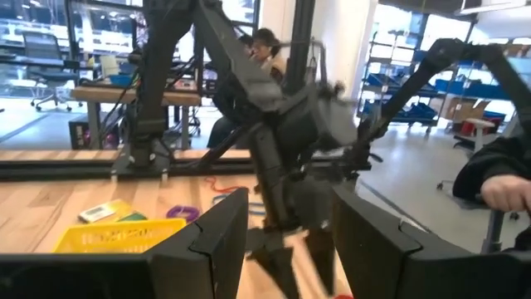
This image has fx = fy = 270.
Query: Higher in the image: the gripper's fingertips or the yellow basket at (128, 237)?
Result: the gripper's fingertips
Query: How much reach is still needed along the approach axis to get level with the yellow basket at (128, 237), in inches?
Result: around 8.4 inches
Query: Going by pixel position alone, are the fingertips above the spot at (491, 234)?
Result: yes
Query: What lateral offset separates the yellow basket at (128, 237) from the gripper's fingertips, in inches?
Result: left 8.1 inches
